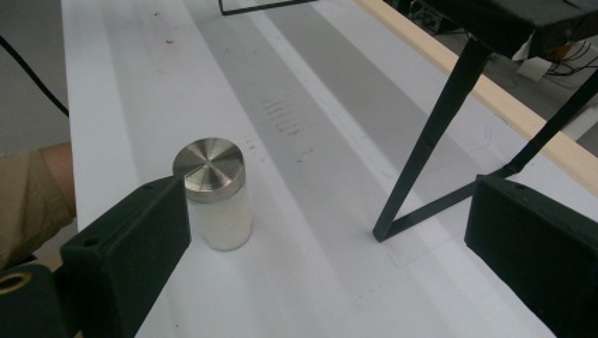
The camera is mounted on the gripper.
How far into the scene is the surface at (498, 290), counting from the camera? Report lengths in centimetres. Approximately 25.6 centimetres.
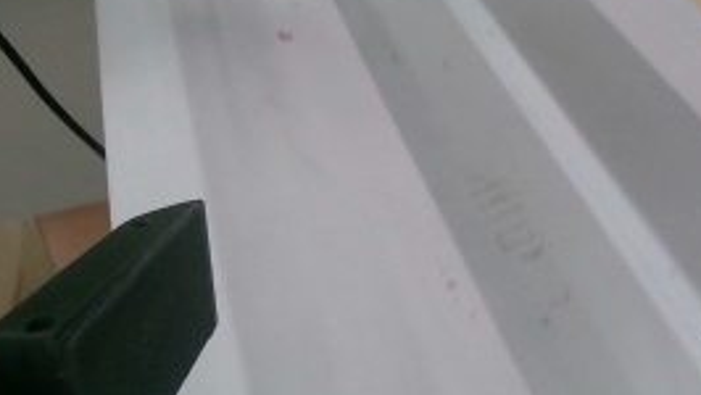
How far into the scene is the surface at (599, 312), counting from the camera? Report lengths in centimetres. Approximately 29.8 centimetres.
